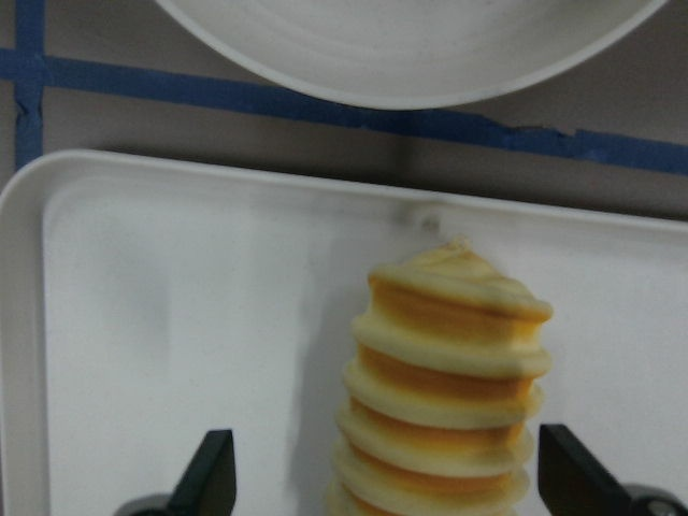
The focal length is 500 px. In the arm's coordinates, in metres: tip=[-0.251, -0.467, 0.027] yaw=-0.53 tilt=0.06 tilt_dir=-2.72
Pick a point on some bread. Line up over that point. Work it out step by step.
Bread: pixel (445, 386)
Going straight down, the gripper lands at: (382, 438)
Gap right in the picture ≈ 0.018 m
Gap up in the picture ≈ 0.023 m
Picture right, in the arm's axes = (cos(yaw), sin(yaw)) = (cos(-0.53), sin(-0.53)) = (0.863, -0.506)
Picture up, in the arm's axes = (-sin(yaw), cos(yaw)) = (0.506, 0.863)
Move = gap right * picture right + gap up * picture up = 0.018 * (0.863, -0.506) + 0.023 * (0.506, 0.863) = (0.027, 0.011) m
Goal = tip + move = (-0.251, -0.467) + (0.027, 0.011) = (-0.224, -0.456) m
Distance to move = sqrt(0.027^2 + 0.011^2) = 0.029 m
Already lined up (within 0.02 m)? 0.029 >= 0.02, so no
